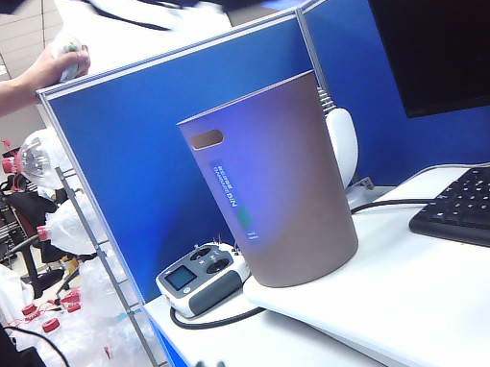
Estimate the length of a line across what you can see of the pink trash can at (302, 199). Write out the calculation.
Actual span ~ 25.8 cm
Edges: (250, 93), (337, 269)
Span in pixels = sqrt((337 - 250)**2 + (269 - 93)**2) = 196 px
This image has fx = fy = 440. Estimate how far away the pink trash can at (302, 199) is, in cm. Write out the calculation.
Distance = focal length * actual span / span in pixels = 440 * 25.8 / 196 = 57.9 cm
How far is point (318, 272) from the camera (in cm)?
57.8
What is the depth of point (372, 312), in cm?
46.7
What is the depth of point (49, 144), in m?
1.694
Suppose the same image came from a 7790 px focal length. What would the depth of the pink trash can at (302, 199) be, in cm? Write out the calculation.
Distance = focal length * actual span / span in pixels = 7790 * 25.8 / 196 = 1025.4 cm
